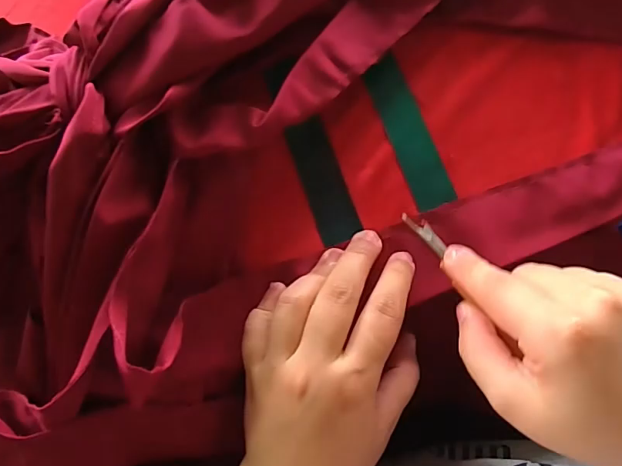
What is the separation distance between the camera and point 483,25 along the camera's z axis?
0.262m

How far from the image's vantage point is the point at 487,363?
0.620 feet

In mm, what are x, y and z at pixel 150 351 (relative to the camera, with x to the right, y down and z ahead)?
(-84, 57, 227)

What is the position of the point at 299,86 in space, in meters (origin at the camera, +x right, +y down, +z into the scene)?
(-0.008, -0.073, 0.229)

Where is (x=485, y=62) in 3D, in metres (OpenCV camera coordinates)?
(0.100, -0.105, 0.259)

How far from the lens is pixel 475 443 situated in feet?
0.922

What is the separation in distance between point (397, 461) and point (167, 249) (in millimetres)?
200

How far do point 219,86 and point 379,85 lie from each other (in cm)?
9.0

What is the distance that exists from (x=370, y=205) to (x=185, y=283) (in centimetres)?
10.4

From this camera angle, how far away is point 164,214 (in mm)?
212

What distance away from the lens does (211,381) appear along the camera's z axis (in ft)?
0.785

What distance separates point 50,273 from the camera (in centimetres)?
20.6

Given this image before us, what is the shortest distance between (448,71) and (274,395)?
0.662ft

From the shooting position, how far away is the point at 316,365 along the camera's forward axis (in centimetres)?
20.3

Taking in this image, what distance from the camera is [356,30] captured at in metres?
0.250

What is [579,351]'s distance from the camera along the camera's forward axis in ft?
0.479
